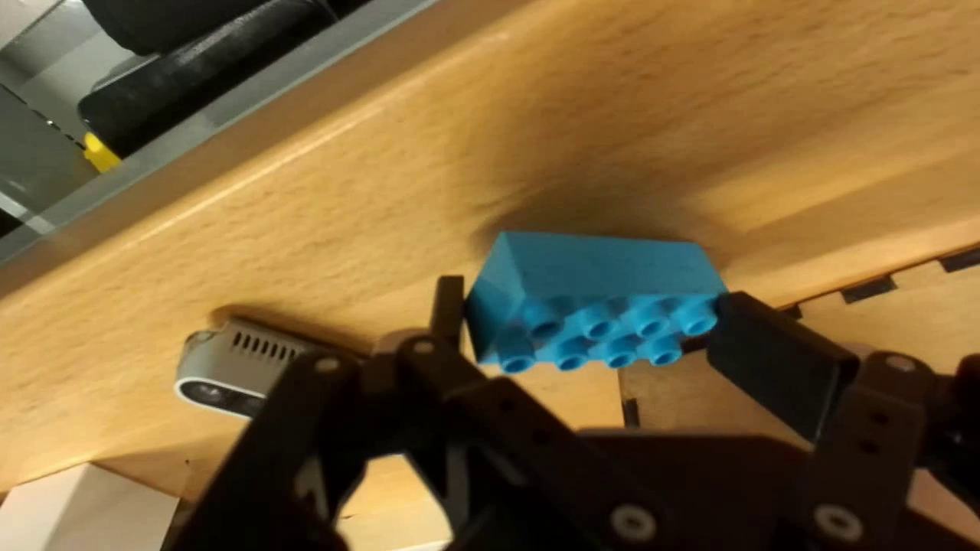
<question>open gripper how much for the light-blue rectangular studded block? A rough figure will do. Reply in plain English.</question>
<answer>The light-blue rectangular studded block is approximately 33 mm in width.</answer>
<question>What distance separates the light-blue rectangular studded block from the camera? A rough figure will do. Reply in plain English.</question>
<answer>By my estimate, the light-blue rectangular studded block is 133 mm from the camera.</answer>
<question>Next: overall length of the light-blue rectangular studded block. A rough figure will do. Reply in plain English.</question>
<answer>The object referred to as the light-blue rectangular studded block is roughly 65 mm long.</answer>
